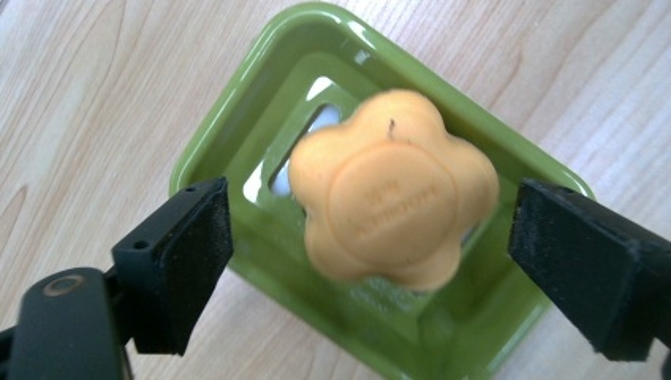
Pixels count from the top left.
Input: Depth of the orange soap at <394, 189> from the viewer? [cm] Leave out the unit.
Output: 10.0
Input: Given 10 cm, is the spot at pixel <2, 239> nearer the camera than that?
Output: no
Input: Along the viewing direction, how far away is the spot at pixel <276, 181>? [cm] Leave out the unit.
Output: 14.2
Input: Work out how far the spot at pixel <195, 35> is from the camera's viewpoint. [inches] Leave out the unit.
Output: 5.9
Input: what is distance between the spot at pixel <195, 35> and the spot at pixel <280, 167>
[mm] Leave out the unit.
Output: 71
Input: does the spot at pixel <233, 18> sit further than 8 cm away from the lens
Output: yes
